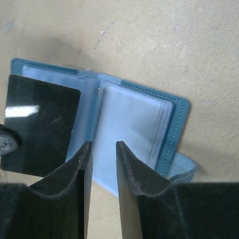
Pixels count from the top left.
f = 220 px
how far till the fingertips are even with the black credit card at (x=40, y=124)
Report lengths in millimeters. 27 millimeters
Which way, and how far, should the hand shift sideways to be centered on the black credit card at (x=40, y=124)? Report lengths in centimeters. left by 5.2 centimeters
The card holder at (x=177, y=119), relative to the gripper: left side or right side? right
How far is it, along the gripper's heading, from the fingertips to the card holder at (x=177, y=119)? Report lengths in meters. 0.018 meters
